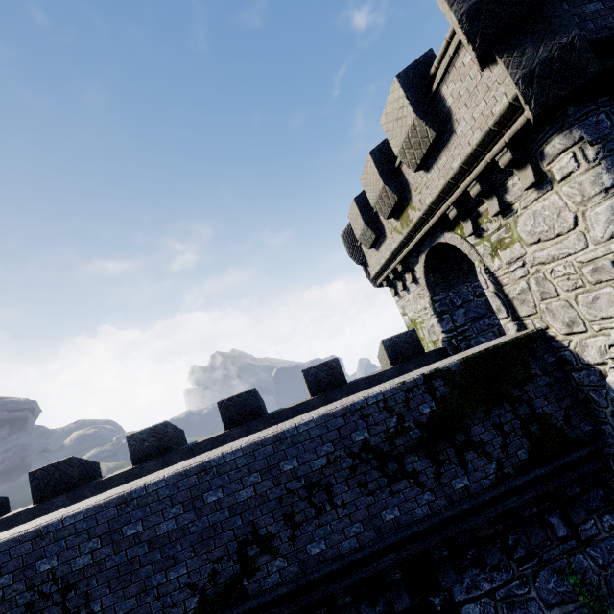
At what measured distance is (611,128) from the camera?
15.9 ft

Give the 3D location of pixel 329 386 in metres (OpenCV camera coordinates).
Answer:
(0.77, 2.69, 10.45)

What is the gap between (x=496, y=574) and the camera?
611cm

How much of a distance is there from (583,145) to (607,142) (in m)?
0.29

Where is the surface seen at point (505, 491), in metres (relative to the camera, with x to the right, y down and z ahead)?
(3.83, 3.57, 5.94)

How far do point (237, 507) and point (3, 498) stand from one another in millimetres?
10159

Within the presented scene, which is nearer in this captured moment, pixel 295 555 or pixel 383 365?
pixel 295 555

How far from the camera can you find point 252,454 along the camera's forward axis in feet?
19.5

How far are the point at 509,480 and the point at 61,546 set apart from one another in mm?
8430

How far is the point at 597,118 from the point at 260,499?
8654 mm

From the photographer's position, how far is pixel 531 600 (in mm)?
6027

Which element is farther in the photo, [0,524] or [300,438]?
[0,524]

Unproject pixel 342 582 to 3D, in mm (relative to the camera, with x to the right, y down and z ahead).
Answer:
(656, 5026, 5594)

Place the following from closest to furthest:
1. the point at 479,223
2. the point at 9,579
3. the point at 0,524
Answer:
the point at 9,579
the point at 479,223
the point at 0,524

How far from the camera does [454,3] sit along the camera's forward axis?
510 centimetres

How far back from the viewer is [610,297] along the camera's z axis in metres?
5.23

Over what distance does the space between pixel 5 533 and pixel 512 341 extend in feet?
36.0

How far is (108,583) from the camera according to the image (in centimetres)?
538

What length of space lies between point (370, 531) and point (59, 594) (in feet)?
18.2

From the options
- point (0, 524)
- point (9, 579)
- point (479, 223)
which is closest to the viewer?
point (9, 579)

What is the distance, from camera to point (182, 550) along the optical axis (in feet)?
18.2

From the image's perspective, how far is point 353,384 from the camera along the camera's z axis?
10.2 metres

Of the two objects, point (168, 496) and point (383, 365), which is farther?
point (383, 365)
